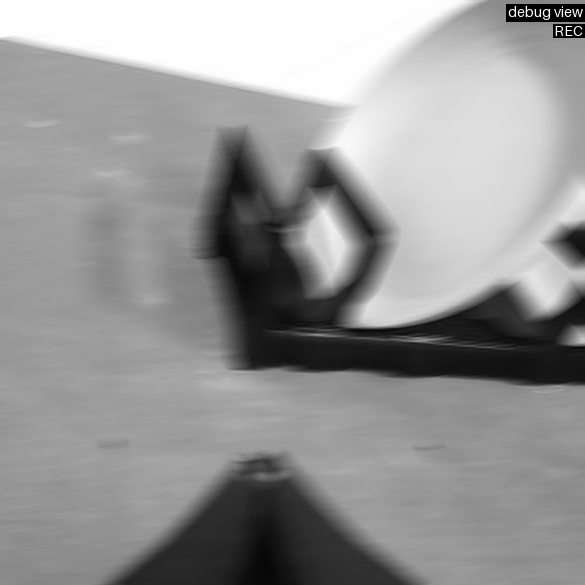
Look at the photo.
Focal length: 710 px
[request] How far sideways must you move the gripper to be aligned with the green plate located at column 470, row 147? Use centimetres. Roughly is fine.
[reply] Right: 11 cm
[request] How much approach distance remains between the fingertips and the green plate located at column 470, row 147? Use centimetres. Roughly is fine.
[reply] 28 cm
